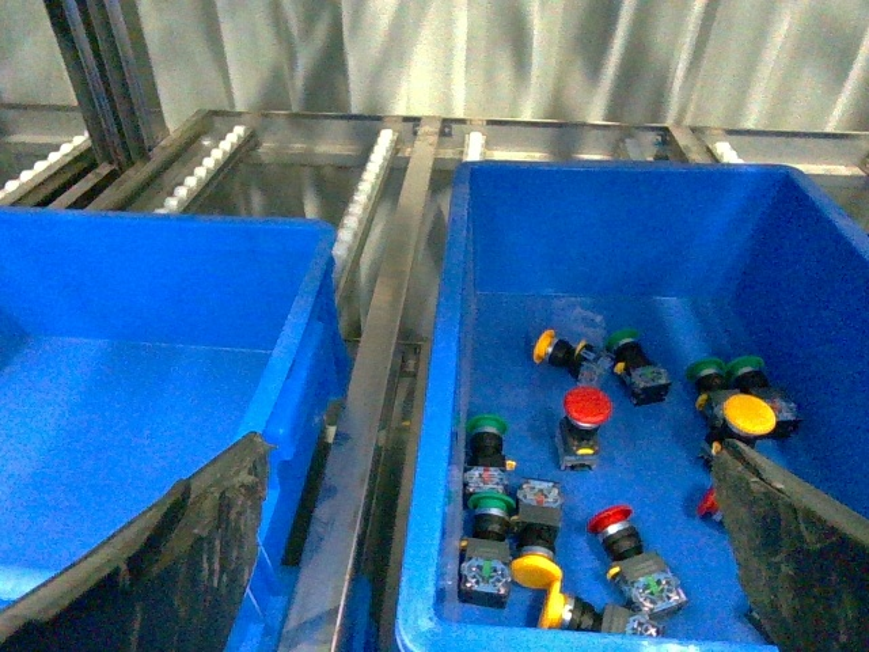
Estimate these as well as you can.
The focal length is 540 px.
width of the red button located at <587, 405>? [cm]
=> Looks like 4.1 centimetres.
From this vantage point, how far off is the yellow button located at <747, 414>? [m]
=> Its depth is about 0.467 metres.
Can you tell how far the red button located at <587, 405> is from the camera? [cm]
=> About 47.3 centimetres from the camera.
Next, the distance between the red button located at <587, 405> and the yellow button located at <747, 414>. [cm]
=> I'd say 13.9 centimetres.
